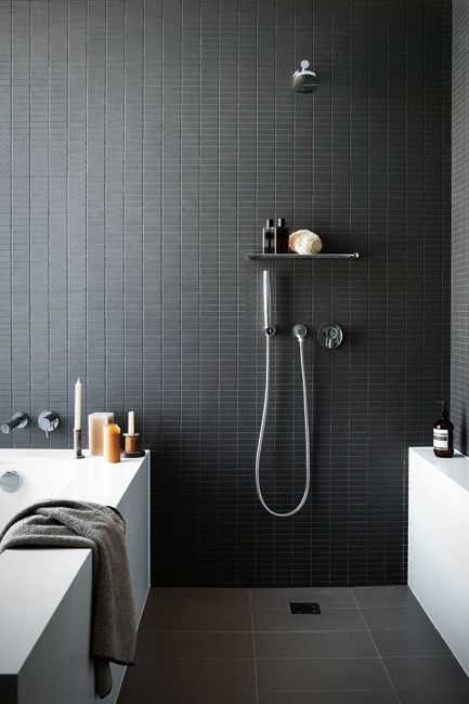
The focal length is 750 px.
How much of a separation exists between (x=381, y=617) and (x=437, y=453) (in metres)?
0.74

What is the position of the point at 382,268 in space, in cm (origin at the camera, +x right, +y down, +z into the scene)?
(68, -39, 345)

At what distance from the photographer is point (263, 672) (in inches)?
108

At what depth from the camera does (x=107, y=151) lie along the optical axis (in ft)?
11.1

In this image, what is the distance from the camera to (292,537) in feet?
11.5

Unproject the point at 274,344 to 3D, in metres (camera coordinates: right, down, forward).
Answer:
(0.18, -0.03, 3.45)

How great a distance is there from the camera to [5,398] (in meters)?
3.44

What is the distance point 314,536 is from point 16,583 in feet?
6.47

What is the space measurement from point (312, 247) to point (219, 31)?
1.08m

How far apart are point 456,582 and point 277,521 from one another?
94 cm

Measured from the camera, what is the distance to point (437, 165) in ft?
11.3

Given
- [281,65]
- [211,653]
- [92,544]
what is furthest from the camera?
[281,65]

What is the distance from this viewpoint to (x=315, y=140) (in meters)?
3.43

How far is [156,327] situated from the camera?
11.3ft

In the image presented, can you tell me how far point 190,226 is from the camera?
11.2ft

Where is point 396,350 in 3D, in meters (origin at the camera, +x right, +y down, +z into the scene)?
(0.75, -0.01, 3.47)

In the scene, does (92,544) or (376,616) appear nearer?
(92,544)

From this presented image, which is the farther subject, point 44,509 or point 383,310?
point 383,310

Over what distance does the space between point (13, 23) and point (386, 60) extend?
1693mm

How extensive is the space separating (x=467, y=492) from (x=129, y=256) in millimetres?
1770

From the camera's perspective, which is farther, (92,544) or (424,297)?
(424,297)

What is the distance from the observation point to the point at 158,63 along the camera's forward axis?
339 centimetres

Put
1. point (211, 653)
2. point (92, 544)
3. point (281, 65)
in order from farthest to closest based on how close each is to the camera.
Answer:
1. point (281, 65)
2. point (211, 653)
3. point (92, 544)
